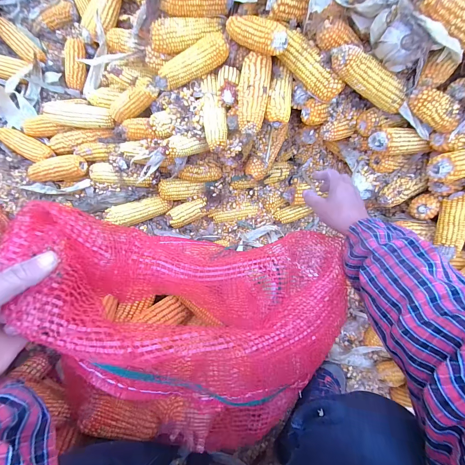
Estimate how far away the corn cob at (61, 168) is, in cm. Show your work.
Edges: (28, 169), (88, 167)
True span ≈ 14.3 cm
Apparent span = √((88 − 28)² + (169 − 167)²) = 60 px
Focal length ≈ 260 px
Depth = focal length × true span ÷ apparent span = 260 × 14.3 ÷ 60 = 62.0 cm
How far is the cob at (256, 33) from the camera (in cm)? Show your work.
Edges: (225, 22), (287, 43)
True span ≈ 11.0 cm
Apparent span = √((287 − 225)² + (43 − 22)²) = 65 px
Depth = focal length × true span ÷ apparent span = 260 × 11.0 ÷ 65 = 44.0 cm
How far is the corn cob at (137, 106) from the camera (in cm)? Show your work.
Edges: (114, 120), (153, 87)
True span ≈ 11.0 cm
Apparent span = √((153 − 114)² + (120 − 87)²) = 51 px
Depth = focal length × true span ÷ apparent span = 260 × 11.0 ÷ 51 = 56.1 cm
